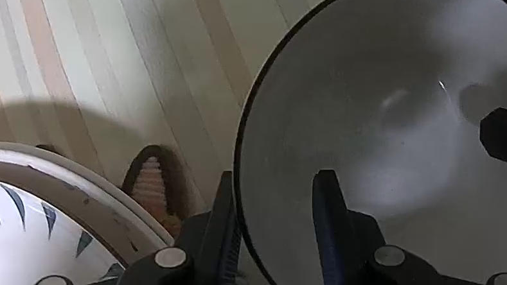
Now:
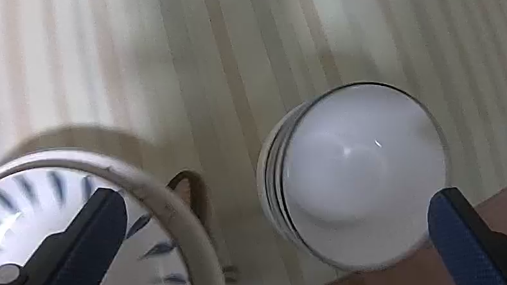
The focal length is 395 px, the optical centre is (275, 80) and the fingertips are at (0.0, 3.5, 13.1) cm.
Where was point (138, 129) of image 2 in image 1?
[81, 96]
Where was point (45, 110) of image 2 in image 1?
out of view
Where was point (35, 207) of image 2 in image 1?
out of view
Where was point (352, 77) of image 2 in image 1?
out of view
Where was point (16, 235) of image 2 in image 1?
out of view
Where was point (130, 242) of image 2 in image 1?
[80, 264]
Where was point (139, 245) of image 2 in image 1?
[90, 268]
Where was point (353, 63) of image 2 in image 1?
out of view
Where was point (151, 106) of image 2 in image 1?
[95, 61]
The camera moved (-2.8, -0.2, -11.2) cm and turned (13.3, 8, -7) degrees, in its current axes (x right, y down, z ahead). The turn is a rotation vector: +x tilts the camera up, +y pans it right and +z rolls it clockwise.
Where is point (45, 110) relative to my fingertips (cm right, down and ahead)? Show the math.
In image 1: out of view, so can't triangulate
Estimated depth ≈ 26.3 cm
Right of the camera ≈ -17.4 cm
Down from the camera ≈ 2.3 cm
From the fingertips = (right, down, depth) - fingertips = (-17.4, 2.3, 26.3) - (0.0, 3.5, 13.1) = (-17.4, -1.2, 13.2) cm
Would the fingertips close on that exact spot? no
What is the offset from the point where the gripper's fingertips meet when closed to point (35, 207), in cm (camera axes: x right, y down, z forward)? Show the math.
In image 1: out of view, so can't triangulate
Estimated depth ≈ 22.2 cm
Right of the camera ≈ -16.3 cm
Down from the camera ≈ 8.7 cm
From the fingertips = (right, down, depth) - fingertips = (-16.3, 8.7, 22.2) - (0.0, 3.5, 13.1) = (-16.3, 5.2, 9.1) cm
Would the fingertips close on that exact spot? no
